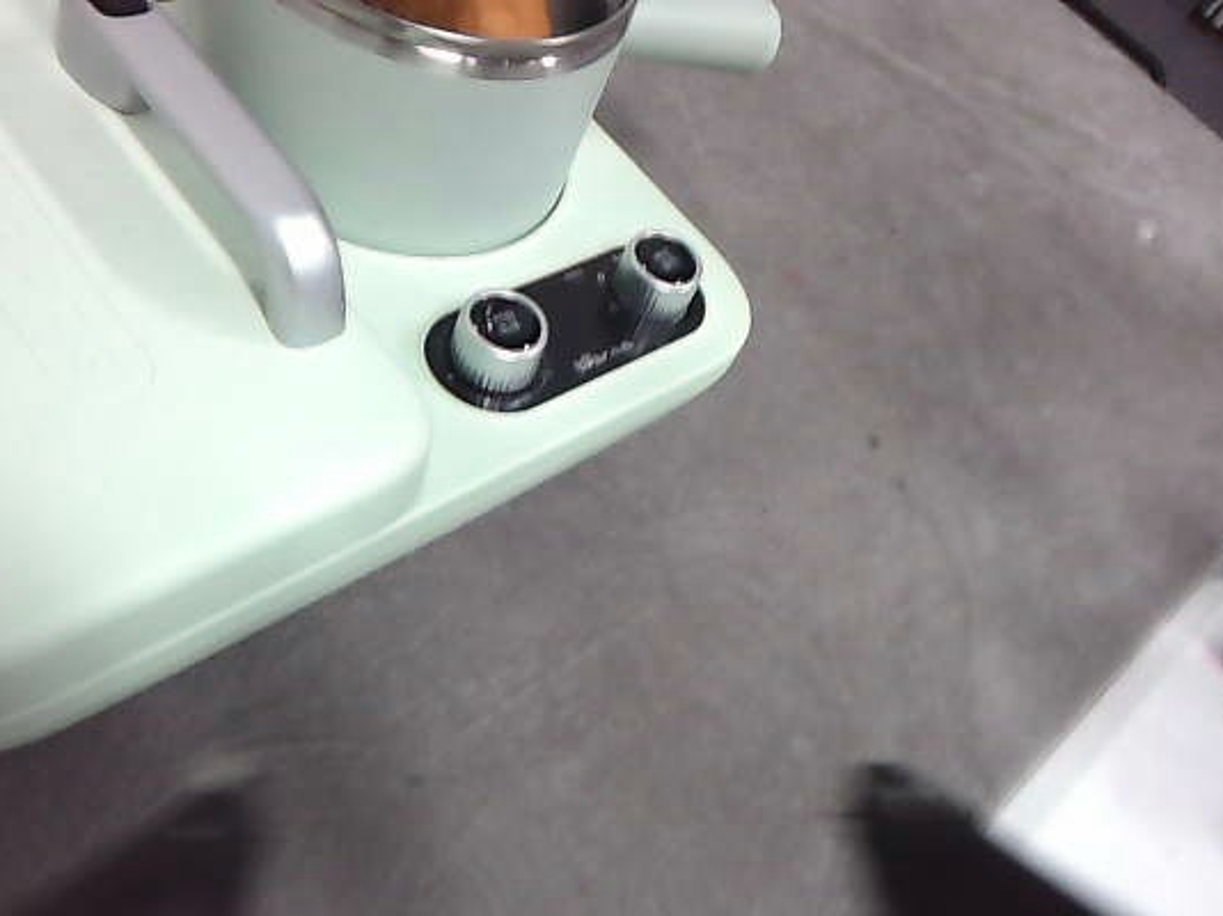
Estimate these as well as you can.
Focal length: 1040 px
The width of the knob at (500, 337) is 32 millimeters.
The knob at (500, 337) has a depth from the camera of 369 millimeters.
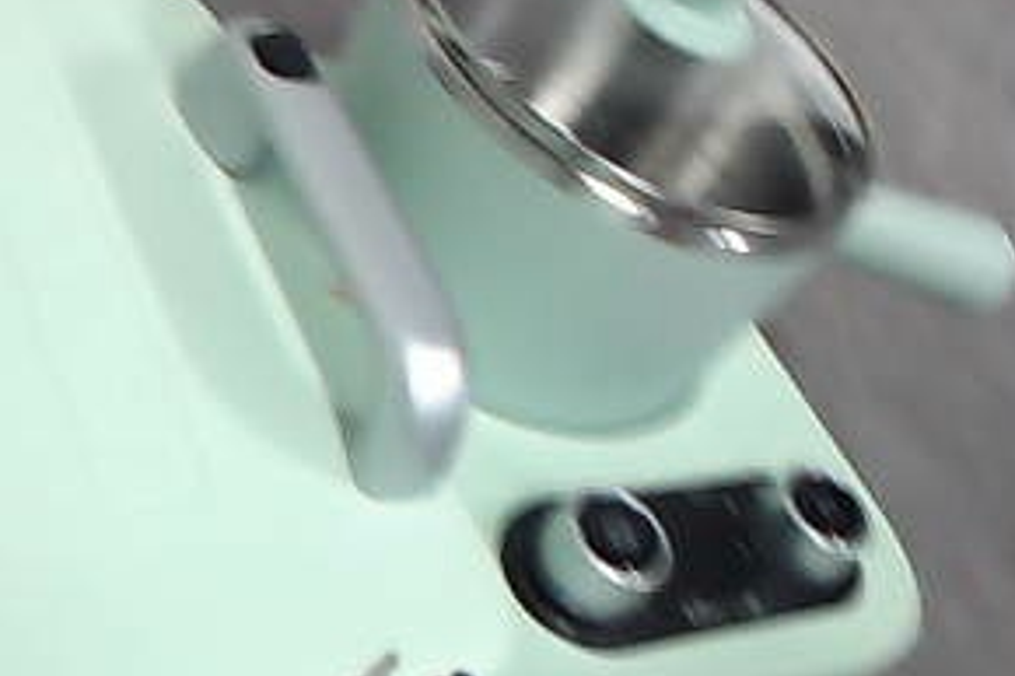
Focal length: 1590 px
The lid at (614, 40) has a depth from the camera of 448 millimeters.
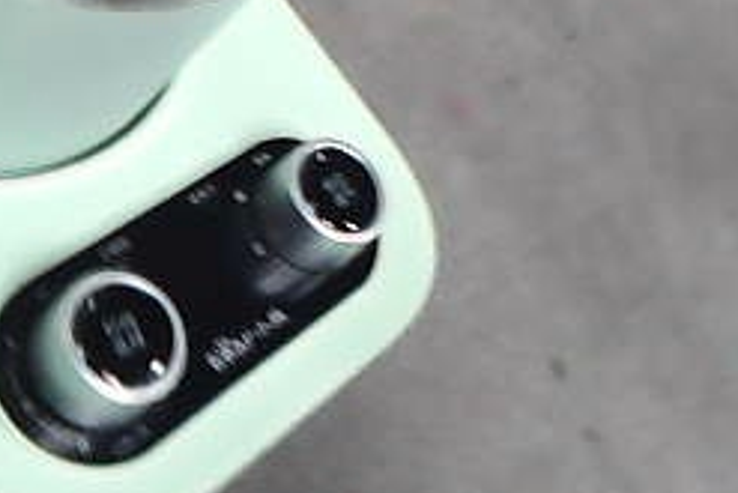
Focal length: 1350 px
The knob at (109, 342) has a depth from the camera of 317 millimeters.
